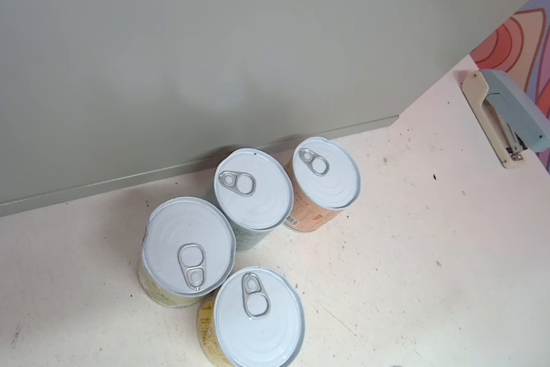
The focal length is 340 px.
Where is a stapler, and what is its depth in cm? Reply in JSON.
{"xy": [517, 128], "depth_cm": 49.5}
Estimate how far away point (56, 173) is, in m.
0.27
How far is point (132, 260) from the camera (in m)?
0.30
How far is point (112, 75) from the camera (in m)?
0.20
